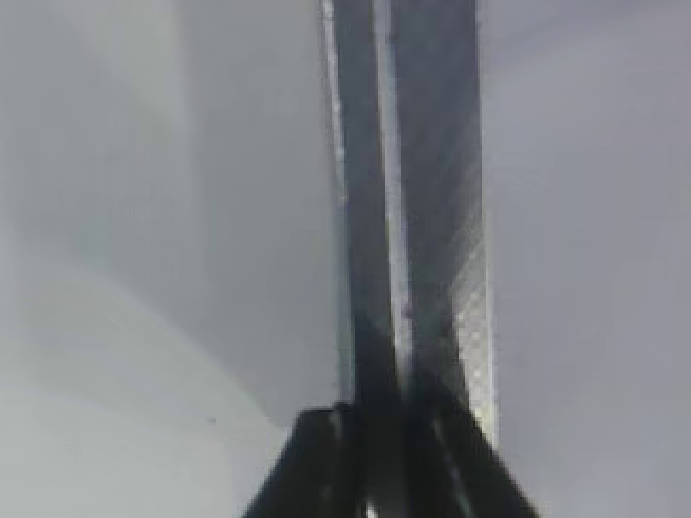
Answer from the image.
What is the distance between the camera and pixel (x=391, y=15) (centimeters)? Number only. 10.8
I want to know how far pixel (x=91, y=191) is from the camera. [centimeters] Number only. 12.1
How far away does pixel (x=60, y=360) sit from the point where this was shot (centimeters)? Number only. 12.8
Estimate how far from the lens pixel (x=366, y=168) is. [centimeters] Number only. 11.3
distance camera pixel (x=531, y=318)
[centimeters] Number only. 12.6
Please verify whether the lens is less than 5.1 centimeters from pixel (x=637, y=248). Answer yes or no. No
